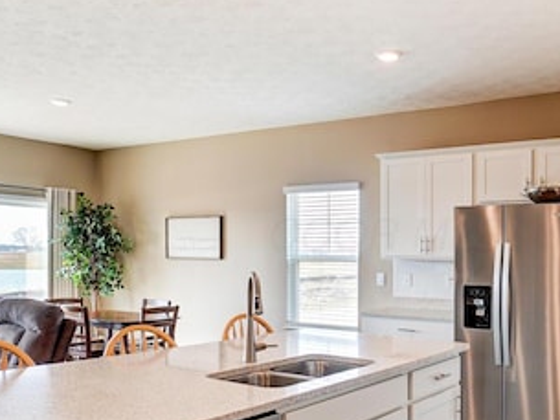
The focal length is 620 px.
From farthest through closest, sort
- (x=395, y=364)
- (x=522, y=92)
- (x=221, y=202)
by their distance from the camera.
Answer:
(x=221, y=202) > (x=522, y=92) > (x=395, y=364)

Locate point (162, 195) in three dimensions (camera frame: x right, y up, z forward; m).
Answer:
(-1.34, 0.16, 7.63)

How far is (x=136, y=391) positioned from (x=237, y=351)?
2.84ft

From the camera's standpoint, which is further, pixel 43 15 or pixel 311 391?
pixel 43 15

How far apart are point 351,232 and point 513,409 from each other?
2.41 metres

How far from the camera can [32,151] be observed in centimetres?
761

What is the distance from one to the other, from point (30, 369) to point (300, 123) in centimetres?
412

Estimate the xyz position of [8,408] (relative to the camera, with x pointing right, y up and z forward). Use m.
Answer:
(-0.81, -0.60, 2.01)

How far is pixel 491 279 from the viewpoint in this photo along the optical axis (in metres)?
4.22

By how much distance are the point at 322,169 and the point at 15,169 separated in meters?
3.53

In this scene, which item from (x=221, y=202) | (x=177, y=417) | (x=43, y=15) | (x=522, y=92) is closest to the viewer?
(x=177, y=417)

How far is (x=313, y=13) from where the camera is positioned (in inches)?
133

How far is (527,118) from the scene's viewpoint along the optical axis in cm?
482

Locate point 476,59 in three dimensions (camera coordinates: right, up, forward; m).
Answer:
(1.31, 1.01, 3.99)

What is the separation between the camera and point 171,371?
2.53 meters

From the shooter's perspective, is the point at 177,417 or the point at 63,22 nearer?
the point at 177,417

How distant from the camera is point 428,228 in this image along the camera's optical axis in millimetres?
5018

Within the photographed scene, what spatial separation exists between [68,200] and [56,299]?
4.43 ft

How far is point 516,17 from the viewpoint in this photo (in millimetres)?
3238

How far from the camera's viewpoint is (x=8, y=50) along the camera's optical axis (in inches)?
169

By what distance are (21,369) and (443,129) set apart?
153 inches

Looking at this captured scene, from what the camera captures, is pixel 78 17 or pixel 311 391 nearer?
pixel 311 391

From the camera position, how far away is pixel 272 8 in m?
3.34
